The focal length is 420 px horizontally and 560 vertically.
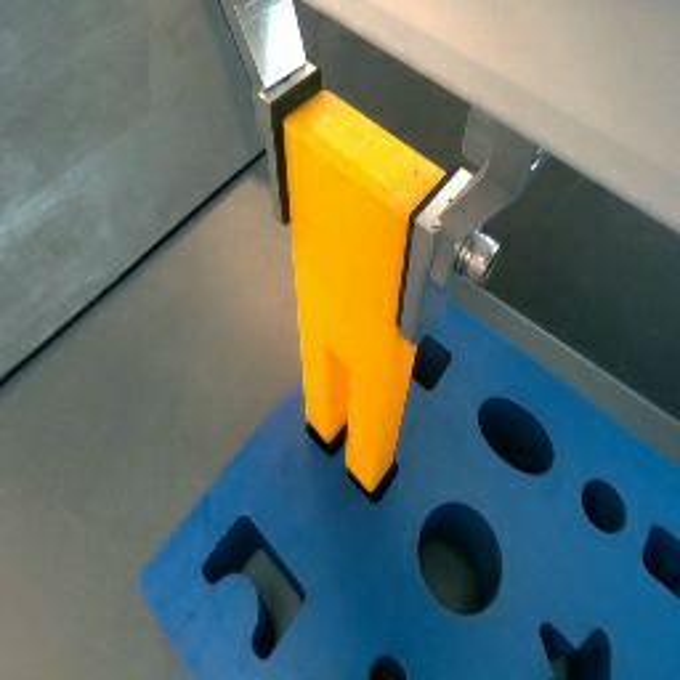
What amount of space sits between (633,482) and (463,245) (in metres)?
0.193

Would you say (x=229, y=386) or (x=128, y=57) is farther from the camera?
(x=128, y=57)

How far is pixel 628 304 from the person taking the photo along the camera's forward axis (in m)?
0.289

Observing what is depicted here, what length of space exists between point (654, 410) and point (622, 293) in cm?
7.0

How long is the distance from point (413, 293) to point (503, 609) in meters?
0.147

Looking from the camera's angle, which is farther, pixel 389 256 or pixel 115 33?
pixel 115 33

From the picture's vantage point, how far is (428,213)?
0.105 metres

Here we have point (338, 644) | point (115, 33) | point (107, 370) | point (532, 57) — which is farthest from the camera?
point (115, 33)

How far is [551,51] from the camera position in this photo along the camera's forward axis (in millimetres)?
64

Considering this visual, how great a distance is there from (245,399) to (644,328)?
28.9 centimetres

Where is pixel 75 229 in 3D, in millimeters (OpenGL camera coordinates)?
(-228, 73, -365)

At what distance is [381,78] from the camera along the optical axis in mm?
384

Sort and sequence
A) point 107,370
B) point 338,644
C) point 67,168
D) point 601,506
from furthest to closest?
1. point 67,168
2. point 107,370
3. point 601,506
4. point 338,644

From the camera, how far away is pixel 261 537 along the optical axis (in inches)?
9.02

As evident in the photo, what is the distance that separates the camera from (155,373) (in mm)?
332

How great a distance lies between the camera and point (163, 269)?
38.4cm

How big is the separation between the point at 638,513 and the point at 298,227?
0.212 metres

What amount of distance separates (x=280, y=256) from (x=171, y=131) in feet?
0.496

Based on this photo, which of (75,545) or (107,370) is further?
(107,370)

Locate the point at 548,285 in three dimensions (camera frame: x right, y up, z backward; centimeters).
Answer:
(16.8, 3.2, -32.1)

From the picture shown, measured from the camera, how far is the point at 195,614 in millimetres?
205

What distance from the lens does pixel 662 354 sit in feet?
0.936

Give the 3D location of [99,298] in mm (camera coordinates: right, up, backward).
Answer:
(-210, 28, -371)
